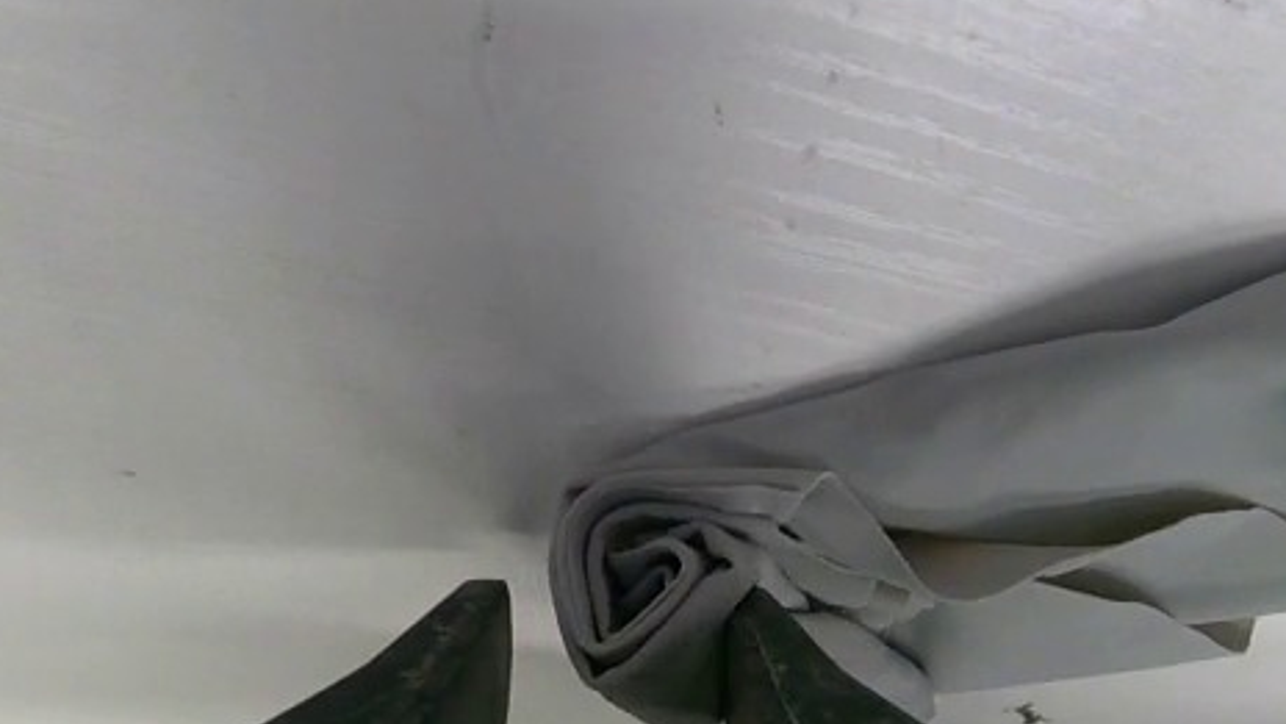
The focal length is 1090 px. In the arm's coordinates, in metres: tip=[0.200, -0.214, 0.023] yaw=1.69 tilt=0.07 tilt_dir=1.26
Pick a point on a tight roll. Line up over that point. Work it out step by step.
Tight roll: at (661, 581)
Going straight down, the gripper lands at: (611, 602)
Gap right in the picture ≈ 0.007 m
Gap up in the picture ≈ 0.006 m
Picture right, in the arm's axes = (cos(yaw), sin(yaw)) = (cos(1.69), sin(1.69)) = (-0.119, 0.993)
Picture up, in the arm's axes = (-sin(yaw), cos(yaw)) = (-0.993, -0.119)
Move = gap right * picture right + gap up * picture up = 0.007 * (-0.119, 0.993) + 0.006 * (-0.993, -0.119) = (-0.007, 0.006) m
Target = tip + move = (0.200, -0.214) + (-0.007, 0.006) = (0.193, -0.208) m
Length of the move = sqrt((-0.007)^2 + 0.006^2) = 0.009 m
Lined up to begin with (within 0.02 m)? 0.009 < 0.02, so yes
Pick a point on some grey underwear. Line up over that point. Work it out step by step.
Grey underwear: at (1146, 425)
Going straight down, the gripper lands at: (611, 602)
Gap right in the picture ≈ 0.068 m
Gap up in the picture ≈ 0.026 m
Picture right, in the arm's axes = (cos(yaw), sin(yaw)) = (cos(1.69), sin(1.69)) = (-0.119, 0.993)
Picture up, in the arm's axes = (-sin(yaw), cos(yaw)) = (-0.993, -0.119)
Move = gap right * picture right + gap up * picture up = 0.068 * (-0.119, 0.993) + 0.026 * (-0.993, -0.119) = (-0.034, 0.064) m
Target = tip + move = (0.200, -0.214) + (-0.034, 0.064) = (0.166, -0.150) m
Length of the move = sqrt((-0.034)^2 + 0.064^2) = 0.072 m
Lined up to begin with (within 0.02 m)? 0.072 >= 0.02, so no
